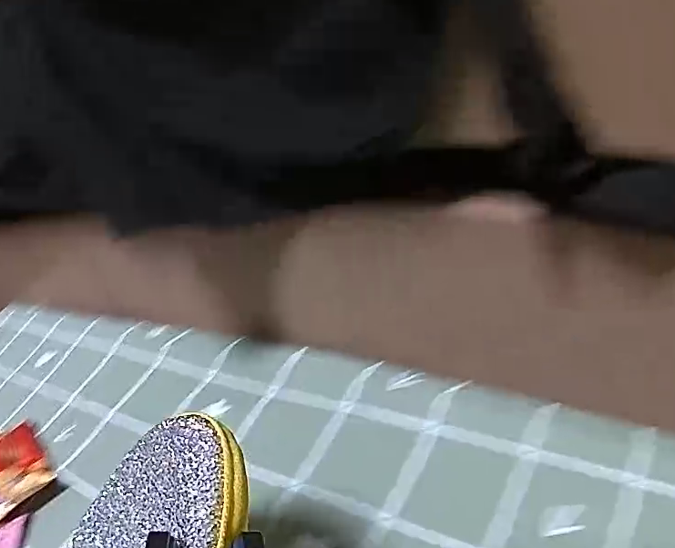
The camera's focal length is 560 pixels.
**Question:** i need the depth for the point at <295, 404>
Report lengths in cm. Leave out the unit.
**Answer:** 28.6

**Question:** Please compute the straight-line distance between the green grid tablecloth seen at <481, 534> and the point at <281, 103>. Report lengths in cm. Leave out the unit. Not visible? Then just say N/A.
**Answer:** 18.8

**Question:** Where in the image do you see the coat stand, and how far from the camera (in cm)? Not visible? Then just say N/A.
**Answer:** N/A

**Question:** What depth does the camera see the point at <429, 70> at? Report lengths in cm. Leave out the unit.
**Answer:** 18.7

